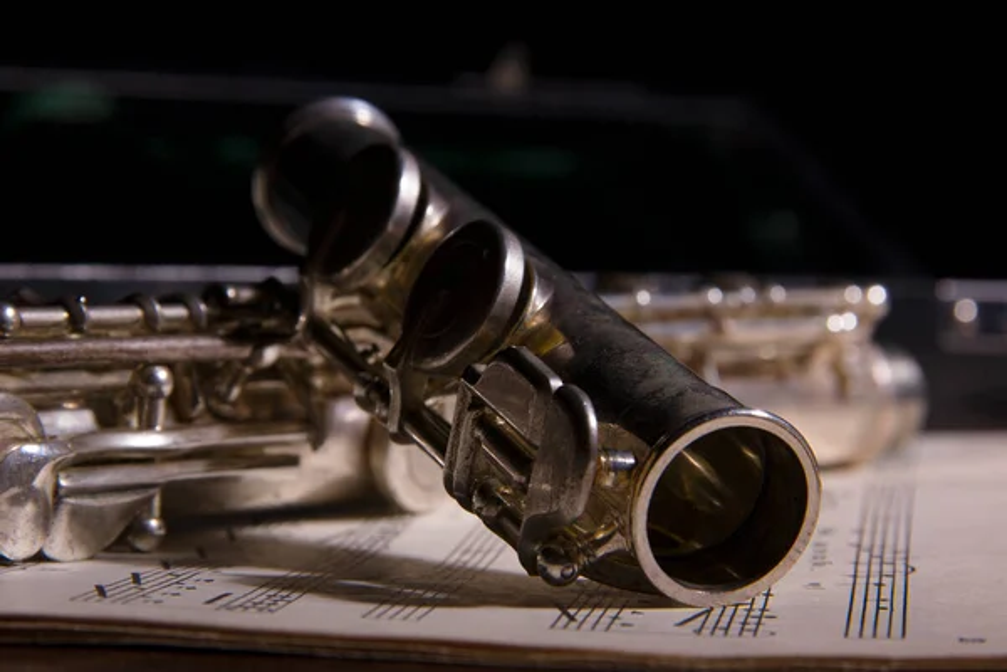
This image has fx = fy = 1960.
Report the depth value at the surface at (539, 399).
Around 21.7 cm.
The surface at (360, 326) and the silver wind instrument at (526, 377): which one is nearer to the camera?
The silver wind instrument at (526, 377).
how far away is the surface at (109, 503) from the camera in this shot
Around 24.2 cm.
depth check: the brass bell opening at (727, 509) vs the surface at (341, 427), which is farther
The surface at (341, 427).
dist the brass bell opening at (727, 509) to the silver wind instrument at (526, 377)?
Around 2.9 cm.
